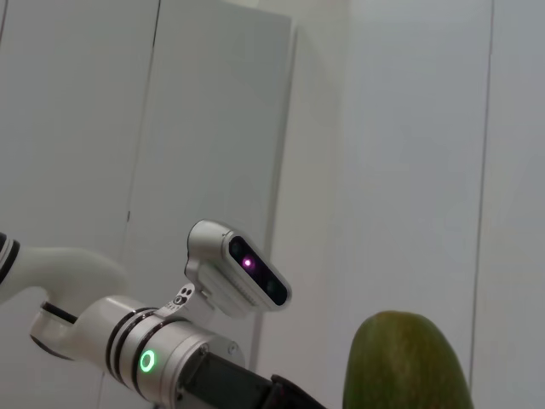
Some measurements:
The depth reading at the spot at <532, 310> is 19.7 inches.
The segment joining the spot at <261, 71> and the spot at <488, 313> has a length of 32.0 inches.
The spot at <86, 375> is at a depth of 43.1 inches.
